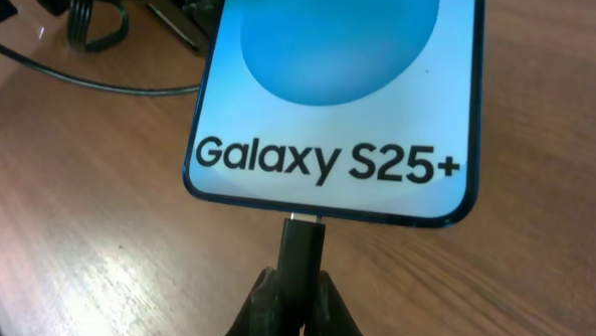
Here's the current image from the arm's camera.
[request] Depth reading at the charger at pixel column 305, row 249, in mm? A rough figure will do.
[reply] 84 mm
[request] Depth reading at the phone at pixel column 334, row 97, in mm? A rough figure will do.
[reply] 84 mm
[request] Depth reading at the brown wooden tabletop at pixel column 83, row 236, in mm? A rough figure will do.
[reply] 408 mm
[request] Depth reading at pixel column 556, row 66, in mm? A rough figure will do.
[reply] 313 mm
[request] Depth reading at pixel column 529, row 285, in mm? A rough figure will do.
[reply] 249 mm
[request] Depth reading at pixel column 408, row 177, in mm? A rough figure will do.
[reply] 74 mm
